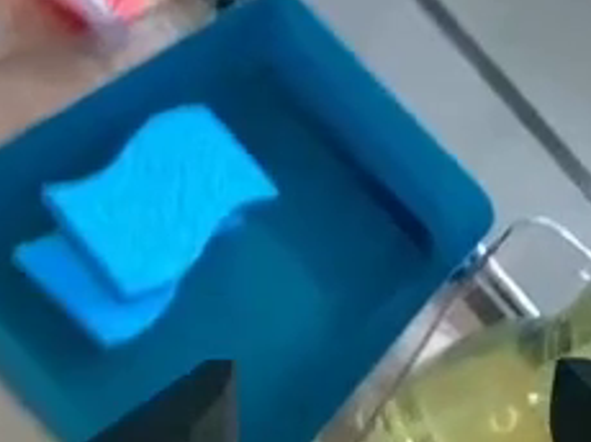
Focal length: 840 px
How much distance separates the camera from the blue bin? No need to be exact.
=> Approx. 0.48 meters.
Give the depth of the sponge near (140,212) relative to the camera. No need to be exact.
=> Approx. 0.40 meters.
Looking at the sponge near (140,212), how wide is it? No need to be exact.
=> Approx. 0.06 meters.
